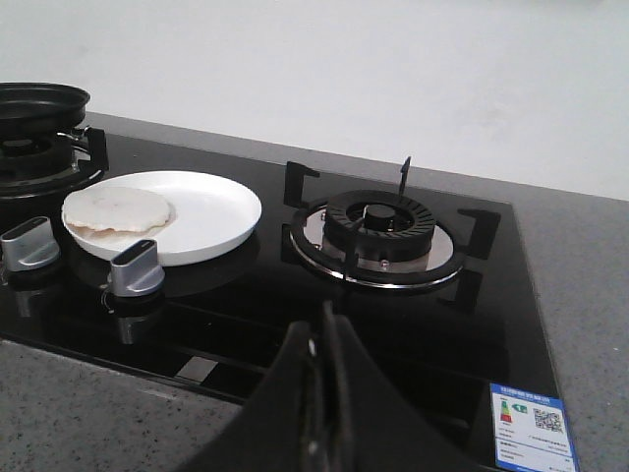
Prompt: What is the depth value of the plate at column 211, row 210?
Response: 517 millimetres from the camera.

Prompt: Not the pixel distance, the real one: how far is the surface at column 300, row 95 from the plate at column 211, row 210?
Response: Estimated: 299 millimetres.

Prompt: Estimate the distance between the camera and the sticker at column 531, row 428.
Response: Estimated at 300 millimetres.

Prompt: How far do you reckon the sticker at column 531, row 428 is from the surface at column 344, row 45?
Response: Close to 548 millimetres.

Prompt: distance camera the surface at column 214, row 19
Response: Looks like 715 millimetres.

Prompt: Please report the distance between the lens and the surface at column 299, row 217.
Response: Depth: 504 millimetres.

